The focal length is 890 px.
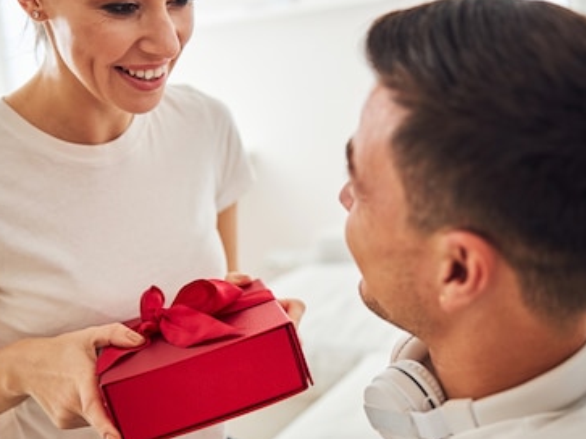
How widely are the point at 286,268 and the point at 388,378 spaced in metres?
3.78

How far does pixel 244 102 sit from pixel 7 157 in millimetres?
4017

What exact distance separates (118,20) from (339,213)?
12.6ft

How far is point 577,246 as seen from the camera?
2.75ft

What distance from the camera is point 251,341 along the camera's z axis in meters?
1.11

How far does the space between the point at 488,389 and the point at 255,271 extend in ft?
14.7

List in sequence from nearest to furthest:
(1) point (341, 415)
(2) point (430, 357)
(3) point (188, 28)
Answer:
(2) point (430, 357)
(3) point (188, 28)
(1) point (341, 415)

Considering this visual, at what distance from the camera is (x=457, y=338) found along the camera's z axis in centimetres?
94

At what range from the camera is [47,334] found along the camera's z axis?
133 cm

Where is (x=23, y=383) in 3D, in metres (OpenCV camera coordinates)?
(-0.36, 0.22, 1.19)

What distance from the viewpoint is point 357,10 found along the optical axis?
4.79 meters

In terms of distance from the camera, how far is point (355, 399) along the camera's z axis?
7.15ft

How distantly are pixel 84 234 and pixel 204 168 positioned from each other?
0.25 m

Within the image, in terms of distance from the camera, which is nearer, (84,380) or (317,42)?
(84,380)

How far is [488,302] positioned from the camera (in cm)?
89

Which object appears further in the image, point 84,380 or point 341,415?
point 341,415

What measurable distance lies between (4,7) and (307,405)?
3.81 meters

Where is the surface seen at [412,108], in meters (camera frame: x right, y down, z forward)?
(0.12, -0.11, 0.87)

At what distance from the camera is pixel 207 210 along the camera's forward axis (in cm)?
150

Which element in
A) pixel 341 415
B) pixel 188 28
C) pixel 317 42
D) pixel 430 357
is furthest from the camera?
pixel 317 42

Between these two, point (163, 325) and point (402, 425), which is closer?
point (402, 425)

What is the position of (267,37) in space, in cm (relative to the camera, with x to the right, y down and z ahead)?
(-15, -104, 512)

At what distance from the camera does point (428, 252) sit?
35.7 inches
